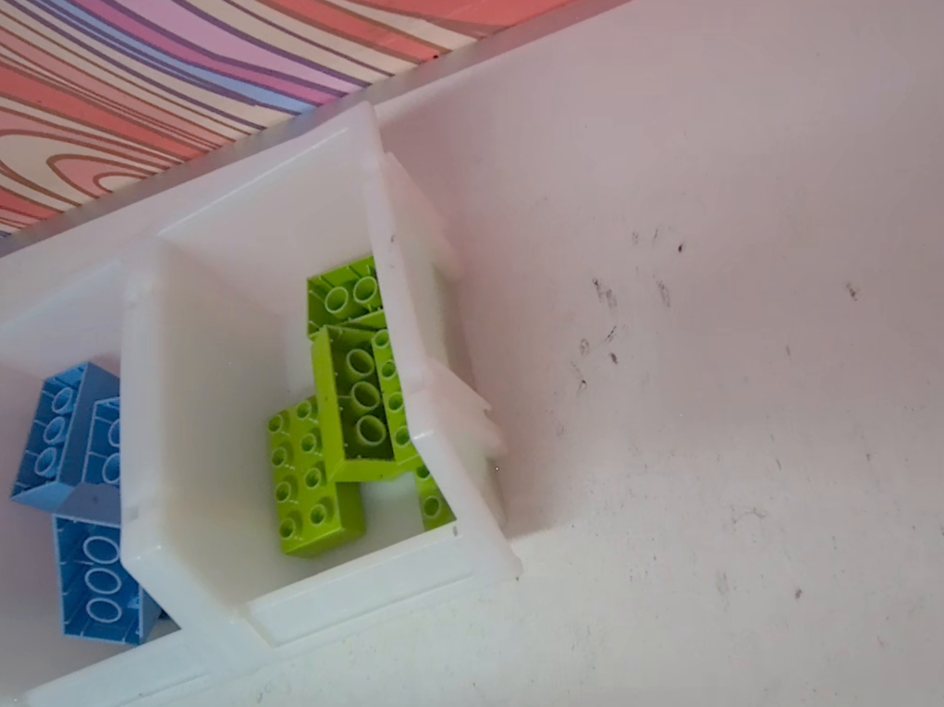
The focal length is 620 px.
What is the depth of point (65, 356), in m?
0.317
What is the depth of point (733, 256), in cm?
26.7
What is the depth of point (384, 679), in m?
0.265
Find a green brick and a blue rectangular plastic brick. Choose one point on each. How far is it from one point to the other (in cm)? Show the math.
Green brick: pixel (321, 518), depth ≈ 26.9 cm
Blue rectangular plastic brick: pixel (105, 607), depth ≈ 26.7 cm
Gap across the image ≈ 9.8 cm
Depth gap = 26.9 - 26.7 = 0.2 cm
Distance = sqrt(gap across the image^2 + depth gap^2) = sqrt(9.8^2 + 0.2^2) = 9.8 cm
